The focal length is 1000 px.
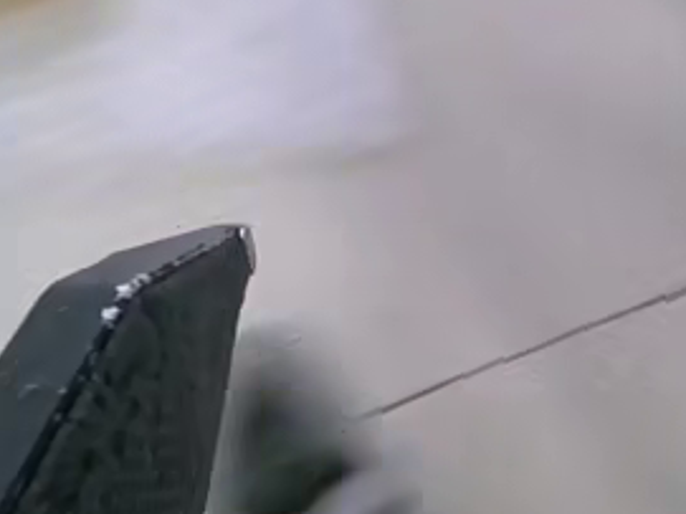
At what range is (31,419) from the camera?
67 millimetres

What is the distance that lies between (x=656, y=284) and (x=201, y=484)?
24.3cm

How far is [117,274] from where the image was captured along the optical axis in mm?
82

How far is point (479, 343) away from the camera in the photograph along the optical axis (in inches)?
11.57

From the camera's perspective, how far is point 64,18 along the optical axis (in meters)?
0.40

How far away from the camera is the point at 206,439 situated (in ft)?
0.30

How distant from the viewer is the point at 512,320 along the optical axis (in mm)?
300

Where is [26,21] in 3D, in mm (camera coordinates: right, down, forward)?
(-120, -92, 401)

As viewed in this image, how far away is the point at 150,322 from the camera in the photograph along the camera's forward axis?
3.10 inches

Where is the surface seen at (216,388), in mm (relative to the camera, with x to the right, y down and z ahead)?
(-11, 12, 93)

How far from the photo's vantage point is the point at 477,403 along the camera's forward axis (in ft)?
0.91

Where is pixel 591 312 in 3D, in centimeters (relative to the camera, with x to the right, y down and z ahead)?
(7.6, 1.7, 30.0)

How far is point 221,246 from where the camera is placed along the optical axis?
3.66 inches
